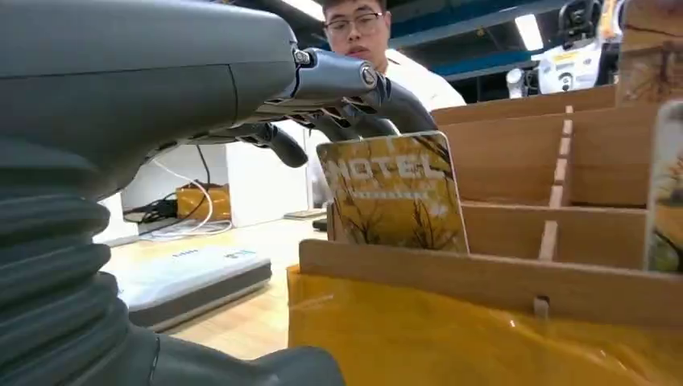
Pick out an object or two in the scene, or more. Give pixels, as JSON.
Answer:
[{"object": "yellow hotel card", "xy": [392, 194]}]

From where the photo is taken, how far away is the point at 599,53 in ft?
4.891

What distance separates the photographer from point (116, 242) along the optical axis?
0.502 meters

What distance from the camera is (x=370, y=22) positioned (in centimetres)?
73.7

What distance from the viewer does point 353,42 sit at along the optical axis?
75.0 centimetres

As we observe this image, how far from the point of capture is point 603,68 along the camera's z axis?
151.1 centimetres
